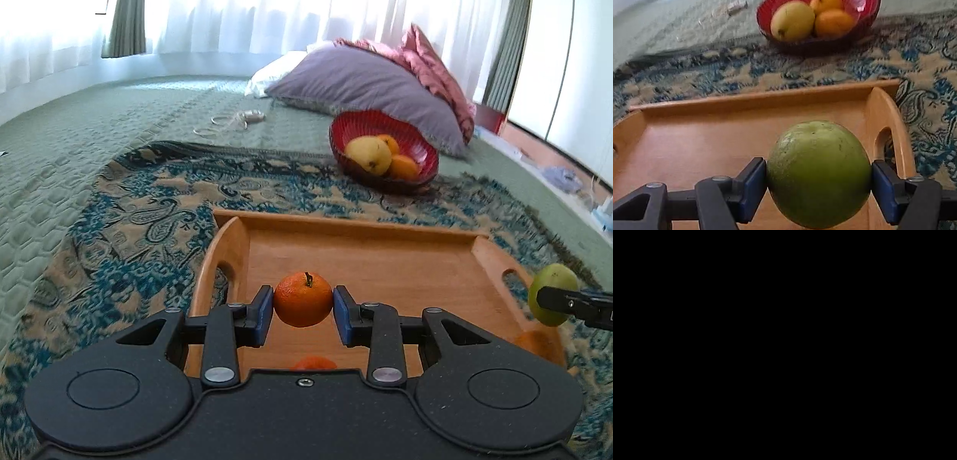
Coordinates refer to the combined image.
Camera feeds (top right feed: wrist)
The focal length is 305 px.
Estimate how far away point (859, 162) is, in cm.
12.3
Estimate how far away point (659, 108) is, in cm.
37.3
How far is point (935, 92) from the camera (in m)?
0.332
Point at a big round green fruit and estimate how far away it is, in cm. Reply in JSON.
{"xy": [819, 174], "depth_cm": 11.7}
